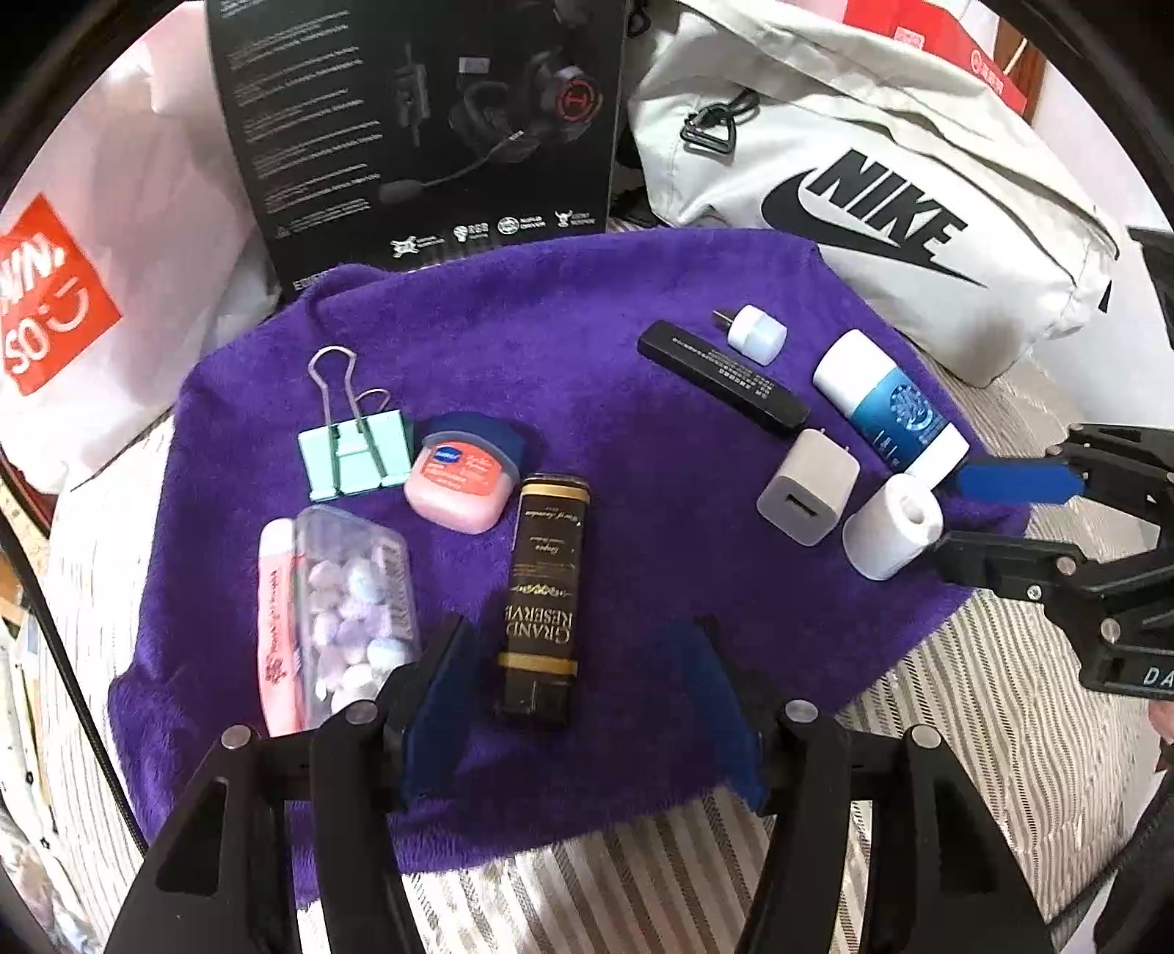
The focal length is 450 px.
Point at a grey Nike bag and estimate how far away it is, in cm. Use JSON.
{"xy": [881, 184], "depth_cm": 15.8}
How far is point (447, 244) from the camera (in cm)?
22.7
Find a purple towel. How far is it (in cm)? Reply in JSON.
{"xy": [558, 323], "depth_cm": 19.9}
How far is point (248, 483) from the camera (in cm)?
14.7
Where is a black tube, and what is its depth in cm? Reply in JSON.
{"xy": [545, 591], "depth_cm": 13.0}
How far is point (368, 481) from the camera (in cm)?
14.9
